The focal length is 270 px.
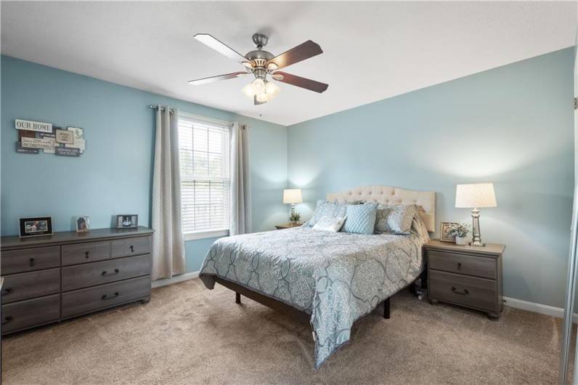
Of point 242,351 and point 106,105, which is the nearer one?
point 242,351

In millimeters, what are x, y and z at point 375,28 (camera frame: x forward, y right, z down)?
(2230, 712, -1354)

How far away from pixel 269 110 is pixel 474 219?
127 inches

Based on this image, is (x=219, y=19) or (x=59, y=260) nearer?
(x=219, y=19)

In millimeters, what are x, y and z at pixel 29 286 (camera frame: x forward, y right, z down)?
(2371, -2283, 827)

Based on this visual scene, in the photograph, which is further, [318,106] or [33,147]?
[318,106]

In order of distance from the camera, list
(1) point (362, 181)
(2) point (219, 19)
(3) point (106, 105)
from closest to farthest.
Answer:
(2) point (219, 19), (3) point (106, 105), (1) point (362, 181)

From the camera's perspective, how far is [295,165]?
17.1 feet

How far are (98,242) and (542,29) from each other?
449 cm

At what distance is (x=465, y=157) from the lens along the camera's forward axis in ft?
10.5

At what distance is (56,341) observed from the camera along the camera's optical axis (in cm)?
227

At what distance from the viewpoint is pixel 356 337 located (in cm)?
230

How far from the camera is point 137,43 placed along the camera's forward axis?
2.44 metres

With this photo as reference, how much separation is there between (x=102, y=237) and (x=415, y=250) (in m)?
3.28

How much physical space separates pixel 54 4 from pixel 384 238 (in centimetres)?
342

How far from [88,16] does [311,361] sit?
3098 millimetres

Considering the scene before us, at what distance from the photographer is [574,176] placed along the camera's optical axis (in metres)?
2.46

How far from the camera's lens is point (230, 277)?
268cm

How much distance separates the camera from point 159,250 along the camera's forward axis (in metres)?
3.56

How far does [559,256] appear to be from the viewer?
262 centimetres

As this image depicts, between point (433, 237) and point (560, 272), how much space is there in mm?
1150

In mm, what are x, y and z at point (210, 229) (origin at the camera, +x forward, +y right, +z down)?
(4250, -1242, 589)

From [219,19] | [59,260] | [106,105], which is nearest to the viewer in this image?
[219,19]
